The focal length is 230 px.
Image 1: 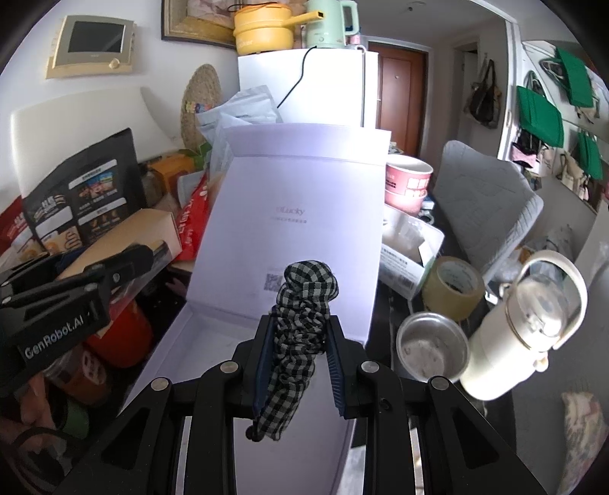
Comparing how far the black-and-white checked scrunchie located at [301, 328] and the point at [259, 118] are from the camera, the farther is the point at [259, 118].
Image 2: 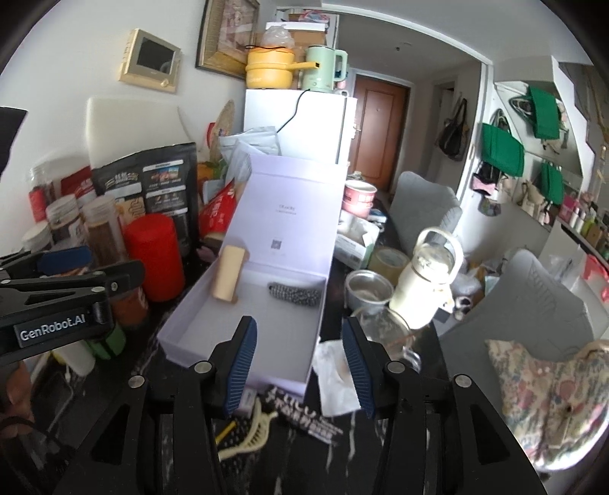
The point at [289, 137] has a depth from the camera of 0.956 meters.
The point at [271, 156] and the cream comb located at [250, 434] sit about 0.515 meters from each other.
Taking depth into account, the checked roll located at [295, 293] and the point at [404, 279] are 0.204 meters apart.
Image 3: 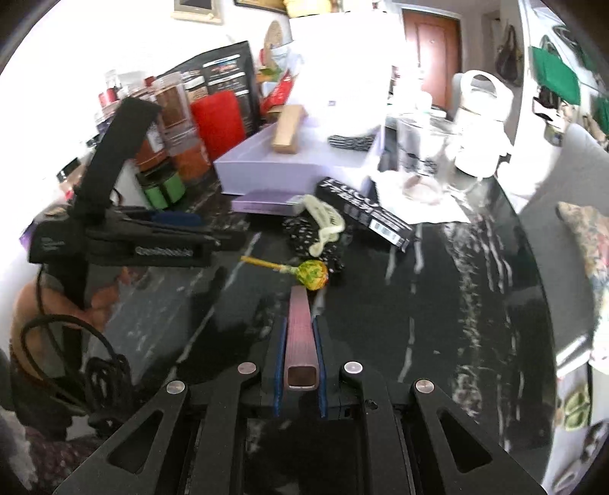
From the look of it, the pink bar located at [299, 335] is 0.104 meters from the camera.
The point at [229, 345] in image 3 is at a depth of 0.185 meters.
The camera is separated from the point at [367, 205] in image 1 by 0.264 meters.
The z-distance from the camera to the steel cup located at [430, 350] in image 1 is 0.259 meters.
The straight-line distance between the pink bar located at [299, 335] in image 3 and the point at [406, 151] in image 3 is 0.243 meters.
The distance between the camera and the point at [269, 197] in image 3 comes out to 0.289 meters.
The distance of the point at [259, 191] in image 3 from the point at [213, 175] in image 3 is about 0.167 meters.
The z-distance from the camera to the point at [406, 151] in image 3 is 0.234 meters.
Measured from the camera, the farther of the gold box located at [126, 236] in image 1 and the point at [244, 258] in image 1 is the point at [244, 258] in image 1.
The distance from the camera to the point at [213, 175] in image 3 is 0.417 meters.
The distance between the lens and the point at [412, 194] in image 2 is 0.788 meters.
